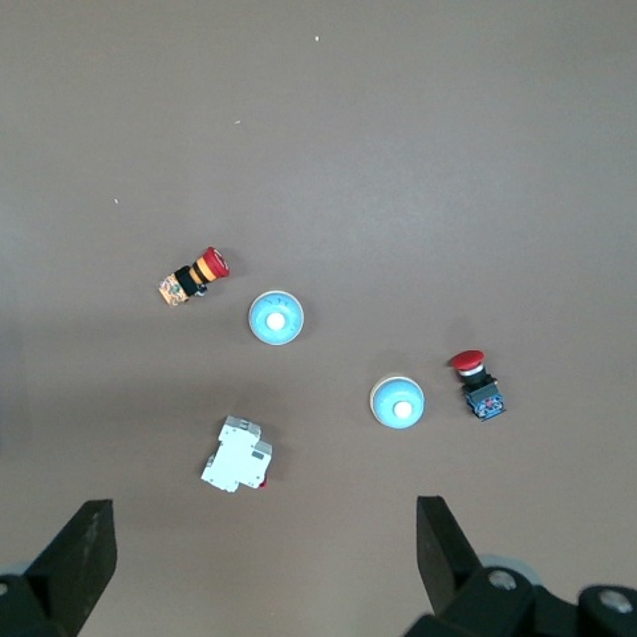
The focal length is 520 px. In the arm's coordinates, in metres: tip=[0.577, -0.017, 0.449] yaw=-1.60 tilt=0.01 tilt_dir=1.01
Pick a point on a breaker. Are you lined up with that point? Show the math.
Breaker: pixel (236, 455)
Going straight down, the gripper lands at: (289, 332)
Error right in the image ~ -0.062 m
Error up in the image ~ -0.144 m
Image right, in the arm's axes = (cos(yaw), sin(yaw)) = (cos(-1.60), sin(-1.60)) = (-0.029, -1.000)
Image up, in the arm's axes = (-sin(yaw), cos(yaw)) = (1.000, -0.029)
Move = error right * image right + error up * image up = -0.062 * (-0.029, -1.000) + (-0.144) * (1.000, -0.029) = (-0.142, 0.066) m
Goal = tip + move = (0.577, -0.017) + (-0.142, 0.066) = (0.435, 0.049) m
Length of the move = sqrt((-0.142)**2 + 0.066**2) = 0.157 m
Lined up (within 0.02 m)? 0.157 >= 0.02, so no
